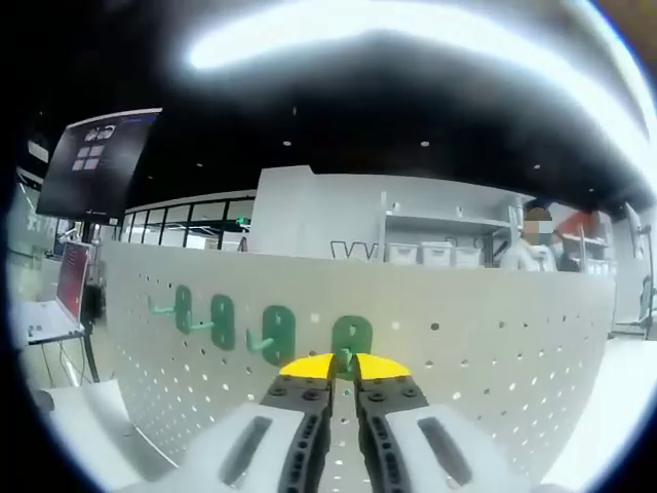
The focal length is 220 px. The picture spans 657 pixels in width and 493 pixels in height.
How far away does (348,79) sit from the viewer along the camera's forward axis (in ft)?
4.970

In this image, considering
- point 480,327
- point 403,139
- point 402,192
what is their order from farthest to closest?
point 402,192, point 403,139, point 480,327

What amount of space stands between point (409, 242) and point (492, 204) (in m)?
1.445

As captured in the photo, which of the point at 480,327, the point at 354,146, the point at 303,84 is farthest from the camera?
the point at 354,146

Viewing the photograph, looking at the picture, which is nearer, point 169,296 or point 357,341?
point 357,341

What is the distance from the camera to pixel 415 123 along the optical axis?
193.9 cm

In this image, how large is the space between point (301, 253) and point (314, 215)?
1.721 feet

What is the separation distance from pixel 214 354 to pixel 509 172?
3.496 meters

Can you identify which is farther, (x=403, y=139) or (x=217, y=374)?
(x=403, y=139)

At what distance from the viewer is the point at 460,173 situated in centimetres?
256.0

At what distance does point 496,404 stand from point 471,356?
57 mm

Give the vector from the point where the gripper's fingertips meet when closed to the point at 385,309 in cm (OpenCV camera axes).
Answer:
(1.6, -2.0, 0.2)

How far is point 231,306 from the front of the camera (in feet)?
0.478

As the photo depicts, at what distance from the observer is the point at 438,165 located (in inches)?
99.20

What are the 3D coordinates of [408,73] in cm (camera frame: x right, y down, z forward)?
(57.7, -155.2, 134.5)

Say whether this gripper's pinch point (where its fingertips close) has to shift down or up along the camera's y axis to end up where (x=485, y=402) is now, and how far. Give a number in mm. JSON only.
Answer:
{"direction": "down", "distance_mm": 57}

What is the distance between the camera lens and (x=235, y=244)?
3.559m

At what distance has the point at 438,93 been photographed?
4.884ft

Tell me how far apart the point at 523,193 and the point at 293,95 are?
3591 millimetres

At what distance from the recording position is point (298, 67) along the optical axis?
1.386 m

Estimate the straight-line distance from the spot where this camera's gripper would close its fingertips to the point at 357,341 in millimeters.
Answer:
2

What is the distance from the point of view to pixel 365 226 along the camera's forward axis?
2687 millimetres

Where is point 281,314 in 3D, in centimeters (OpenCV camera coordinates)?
(-4.0, 4.3, 13.9)

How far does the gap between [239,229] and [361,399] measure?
4.000m

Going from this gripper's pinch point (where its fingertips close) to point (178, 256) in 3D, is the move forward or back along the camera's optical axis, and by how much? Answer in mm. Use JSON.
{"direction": "forward", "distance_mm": 34}

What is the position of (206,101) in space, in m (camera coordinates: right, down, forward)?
(-1.488, -1.664, 1.609)

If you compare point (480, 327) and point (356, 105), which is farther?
point (356, 105)
